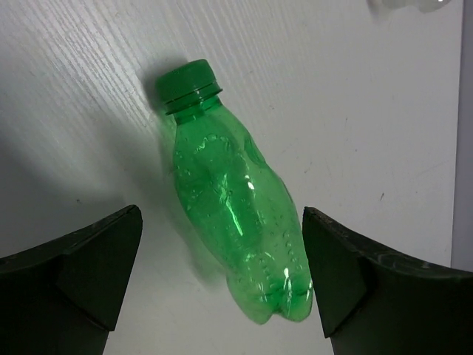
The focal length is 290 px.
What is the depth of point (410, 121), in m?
0.312
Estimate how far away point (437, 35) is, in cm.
29.2
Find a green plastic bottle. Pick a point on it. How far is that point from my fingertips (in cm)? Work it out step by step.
Where the fingertips would meet: pixel (220, 213), depth: about 14.9 cm
Green plastic bottle: pixel (237, 203), depth: about 15.6 cm
Ahead = object depth - fingertip depth = 15.6 - 14.9 = 0.7 cm
Right of the fingertips: about 0.9 cm
Down from the fingertips: about -0.4 cm
Straight-line distance = sqrt(ahead^2 + right^2 + down^2) = sqrt(0.7^2 + 0.9^2 + (-0.4)^2) = 1.2 cm
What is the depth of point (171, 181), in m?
0.176
